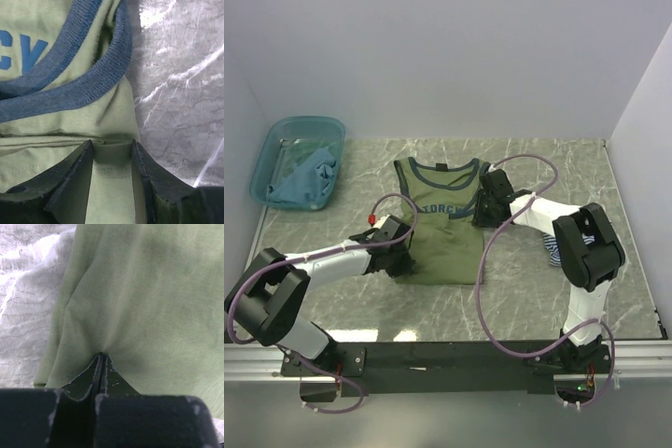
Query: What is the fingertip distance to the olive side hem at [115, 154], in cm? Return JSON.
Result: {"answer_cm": 0.5}
